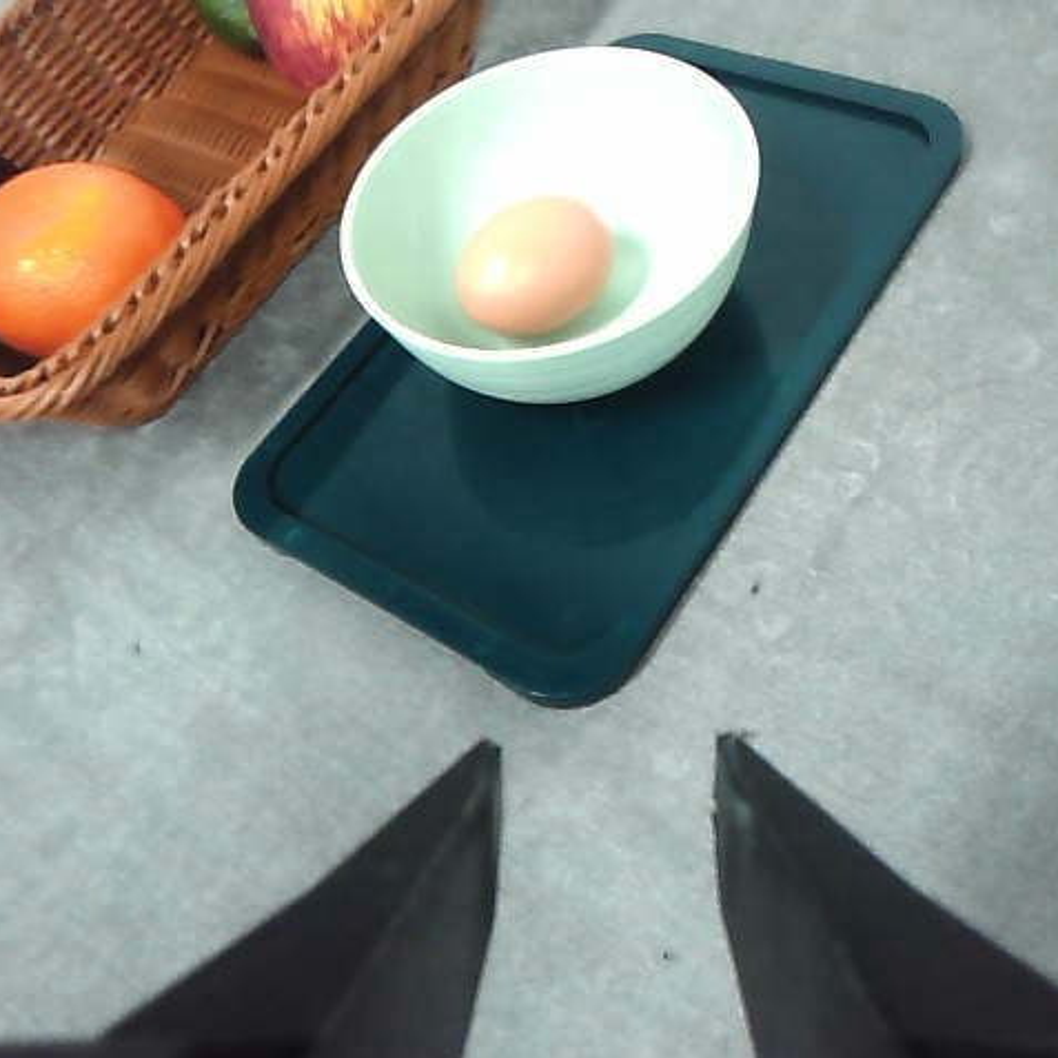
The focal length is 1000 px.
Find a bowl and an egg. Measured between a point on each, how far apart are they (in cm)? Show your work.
Bowl: at (626, 131), depth ≈ 35.0 cm
Egg: at (533, 267), depth ≈ 32.6 cm
Gap across the image ≈ 6.1 cm
Depth gap = 35.0 - 32.6 = 2.4 cm
Total distance = sqrt(gap across the image^2 + depth gap^2) = sqrt(6.1^2 + 2.4^2) = 6.6 cm
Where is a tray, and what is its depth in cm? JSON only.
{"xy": [537, 537], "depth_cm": 32.0}
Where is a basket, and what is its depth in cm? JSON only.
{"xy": [120, 83], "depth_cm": 47.0}
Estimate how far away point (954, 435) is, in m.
0.32
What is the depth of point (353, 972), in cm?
7.4
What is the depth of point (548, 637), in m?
0.30
